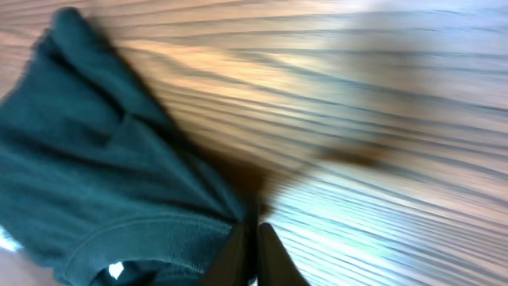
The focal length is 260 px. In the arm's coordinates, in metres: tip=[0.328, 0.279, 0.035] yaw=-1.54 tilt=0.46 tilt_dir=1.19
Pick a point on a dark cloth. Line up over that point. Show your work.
Dark cloth: at (129, 195)
Going straight down, the gripper lands at: (285, 191)
Gap right in the picture ≈ -0.079 m
Gap up in the picture ≈ -0.006 m
Picture right, in the arm's axes = (cos(yaw), sin(yaw)) = (cos(-1.54), sin(-1.54)) = (0.031, -1.000)
Picture up, in the arm's axes = (-sin(yaw), cos(yaw)) = (1.000, 0.031)
Move = gap right · picture right + gap up · picture up = -0.079 · (0.031, -1.000) + (-0.006) · (1.000, 0.031) = (-0.008, 0.079) m
New position = tip + move = (0.328, 0.279) + (-0.008, 0.079) = (0.320, 0.358) m
Distance to move = √((-0.008)² + 0.079²) = 0.079 m
Lined up before moving (within 0.02 m)? 0.079 ≥ 0.02, so no
